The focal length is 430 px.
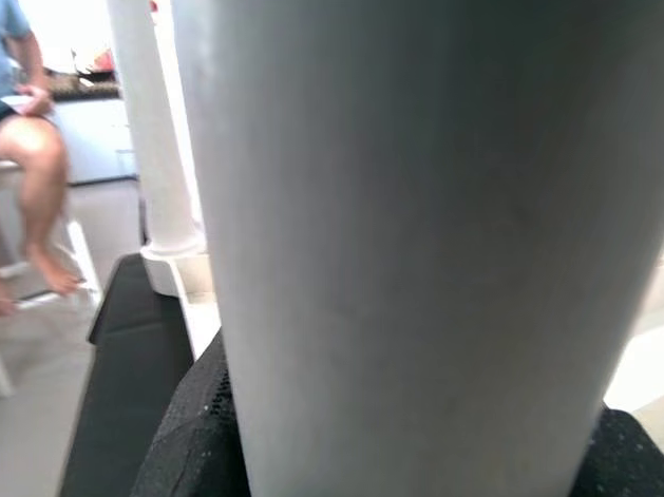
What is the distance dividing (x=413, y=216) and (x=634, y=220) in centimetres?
2.4

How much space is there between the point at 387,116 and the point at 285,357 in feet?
0.106

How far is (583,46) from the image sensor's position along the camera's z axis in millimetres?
37

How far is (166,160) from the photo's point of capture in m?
0.357

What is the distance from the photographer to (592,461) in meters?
0.062

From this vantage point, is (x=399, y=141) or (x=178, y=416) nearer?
(x=399, y=141)

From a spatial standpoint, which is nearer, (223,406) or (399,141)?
(399,141)

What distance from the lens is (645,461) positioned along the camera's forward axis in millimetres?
61

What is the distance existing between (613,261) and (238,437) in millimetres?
55

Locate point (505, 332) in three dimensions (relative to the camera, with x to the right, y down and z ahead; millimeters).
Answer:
(19, 10, 48)

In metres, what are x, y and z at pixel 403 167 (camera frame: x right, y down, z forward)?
(0.007, -0.008, 0.041)

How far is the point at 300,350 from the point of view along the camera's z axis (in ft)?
0.175

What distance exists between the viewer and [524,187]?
0.135 ft

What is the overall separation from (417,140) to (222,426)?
0.049m

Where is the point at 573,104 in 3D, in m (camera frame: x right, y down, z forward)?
(0.022, -0.013, 0.039)

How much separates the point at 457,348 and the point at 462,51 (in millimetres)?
31

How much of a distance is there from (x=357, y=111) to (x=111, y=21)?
0.351m

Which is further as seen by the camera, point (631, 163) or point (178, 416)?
point (178, 416)

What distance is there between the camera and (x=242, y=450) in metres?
0.064

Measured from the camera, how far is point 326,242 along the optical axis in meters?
0.046

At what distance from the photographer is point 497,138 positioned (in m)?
0.039
